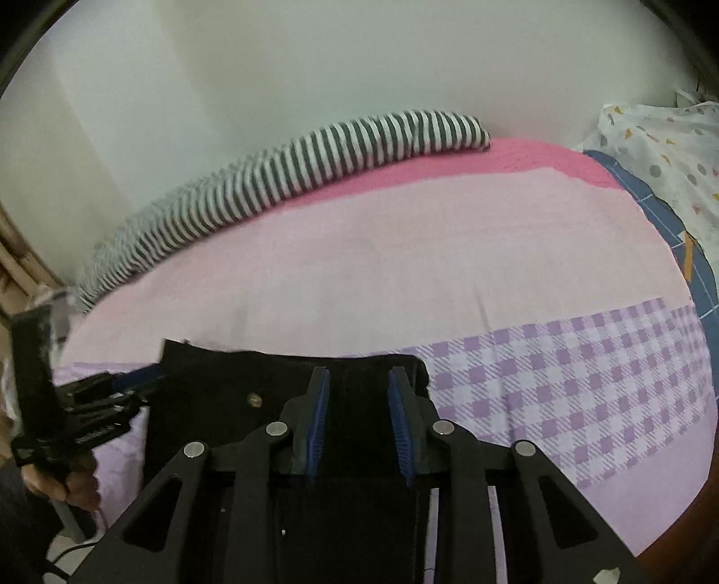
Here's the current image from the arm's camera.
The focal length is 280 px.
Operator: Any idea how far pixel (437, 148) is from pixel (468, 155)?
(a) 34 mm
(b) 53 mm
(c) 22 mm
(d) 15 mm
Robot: b
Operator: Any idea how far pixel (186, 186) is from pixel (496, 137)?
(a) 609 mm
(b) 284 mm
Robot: a
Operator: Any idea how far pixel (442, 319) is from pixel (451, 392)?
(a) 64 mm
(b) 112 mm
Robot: a
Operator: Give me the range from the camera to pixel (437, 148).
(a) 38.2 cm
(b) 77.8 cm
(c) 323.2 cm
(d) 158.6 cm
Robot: a
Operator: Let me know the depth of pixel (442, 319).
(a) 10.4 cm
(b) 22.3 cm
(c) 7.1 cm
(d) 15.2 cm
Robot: b
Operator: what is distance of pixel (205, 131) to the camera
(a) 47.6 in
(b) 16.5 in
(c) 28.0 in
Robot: b
